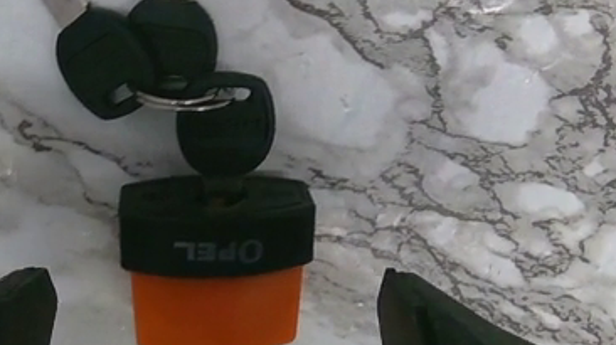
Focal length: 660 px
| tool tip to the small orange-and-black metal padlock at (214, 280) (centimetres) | 0.6 |
